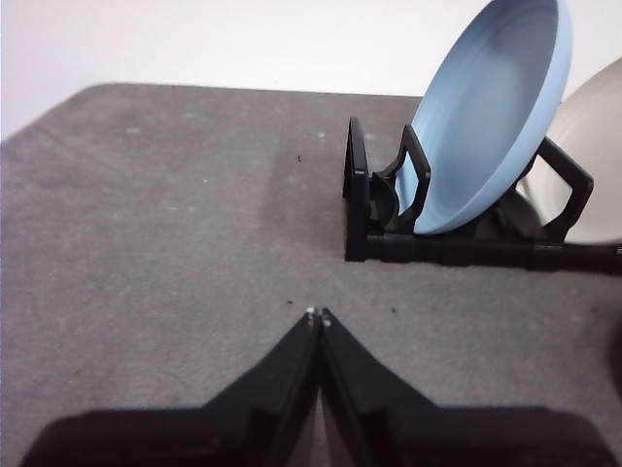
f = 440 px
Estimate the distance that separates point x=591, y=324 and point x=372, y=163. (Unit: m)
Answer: I'd say 0.279 m.
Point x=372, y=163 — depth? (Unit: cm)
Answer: Estimated at 50.8 cm.
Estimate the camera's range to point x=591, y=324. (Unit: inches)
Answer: 11.9 in.
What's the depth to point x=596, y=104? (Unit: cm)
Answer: Its depth is about 41.5 cm.
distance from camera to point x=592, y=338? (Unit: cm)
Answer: About 29.1 cm.
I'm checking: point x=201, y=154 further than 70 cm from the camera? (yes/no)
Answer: No.
